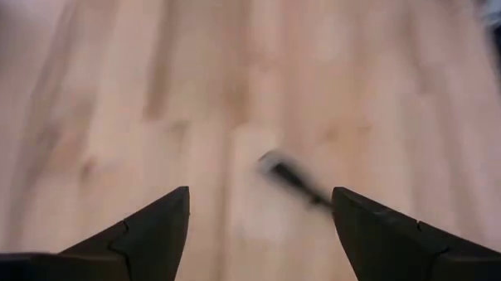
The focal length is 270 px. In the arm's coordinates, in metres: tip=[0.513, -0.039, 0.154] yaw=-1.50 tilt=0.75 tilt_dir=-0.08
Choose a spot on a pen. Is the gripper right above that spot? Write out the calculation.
Pen: pixel (296, 179)
Spot straight below the gripper: (226, 237)
Error right in the image ≈ 0.077 m
Error up in the image ≈ 0.062 m
Image right, in the arm's axes = (cos(yaw), sin(yaw)) = (cos(-1.50), sin(-1.50)) = (0.071, -0.997)
Image up, in the arm's axes = (-sin(yaw), cos(yaw)) = (0.997, 0.071)
Move = error right × image right + error up × image up = 0.077 × (0.071, -0.997) + 0.062 × (0.997, 0.071) = (0.067, -0.072) m
New position = tip + move = (0.513, -0.039) + (0.067, -0.072) = (0.580, -0.111) m
Distance to move = √(0.067² + (-0.072)²) = 0.098 m
Lined up (within 0.02 m)? 0.098 ≥ 0.02, so no
